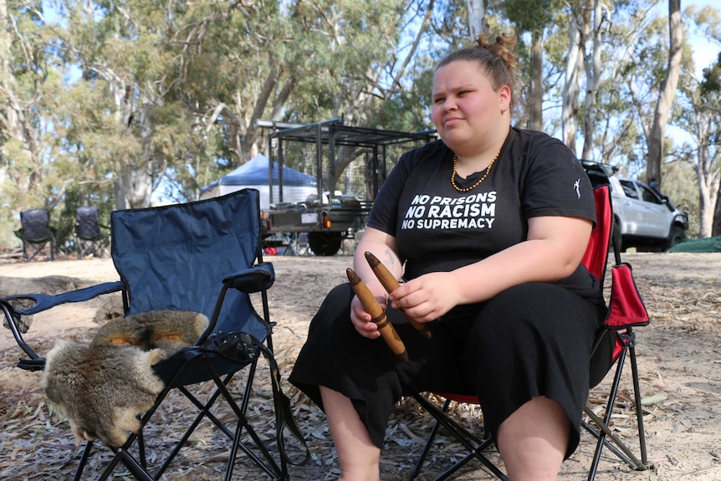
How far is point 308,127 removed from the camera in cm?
1077

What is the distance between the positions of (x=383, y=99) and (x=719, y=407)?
715 inches

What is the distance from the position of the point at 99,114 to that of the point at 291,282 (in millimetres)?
15359

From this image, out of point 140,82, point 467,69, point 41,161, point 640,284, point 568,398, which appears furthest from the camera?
point 41,161

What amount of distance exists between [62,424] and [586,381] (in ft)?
7.66

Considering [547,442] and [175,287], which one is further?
[175,287]

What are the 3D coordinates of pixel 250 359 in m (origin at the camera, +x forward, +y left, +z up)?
(1.96, 0.33, -0.36)

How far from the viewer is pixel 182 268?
2689 millimetres

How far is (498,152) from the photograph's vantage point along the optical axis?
1916 millimetres

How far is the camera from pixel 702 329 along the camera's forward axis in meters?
3.99

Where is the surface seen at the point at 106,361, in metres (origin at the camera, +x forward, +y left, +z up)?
(1.76, 0.68, -0.33)

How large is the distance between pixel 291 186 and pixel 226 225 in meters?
9.77

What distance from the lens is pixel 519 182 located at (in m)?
1.81

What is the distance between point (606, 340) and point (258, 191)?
1.44 metres

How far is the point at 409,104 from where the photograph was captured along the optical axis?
19188 millimetres

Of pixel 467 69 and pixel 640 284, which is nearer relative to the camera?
pixel 467 69

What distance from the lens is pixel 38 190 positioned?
2136cm

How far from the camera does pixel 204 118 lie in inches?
856

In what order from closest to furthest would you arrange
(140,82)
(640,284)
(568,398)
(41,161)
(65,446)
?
(568,398)
(65,446)
(640,284)
(140,82)
(41,161)

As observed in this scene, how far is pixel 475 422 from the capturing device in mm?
2594

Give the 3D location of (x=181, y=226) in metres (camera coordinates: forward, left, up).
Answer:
(2.75, 0.76, 0.06)

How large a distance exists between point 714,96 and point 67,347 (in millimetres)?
28716

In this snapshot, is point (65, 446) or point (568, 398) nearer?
point (568, 398)
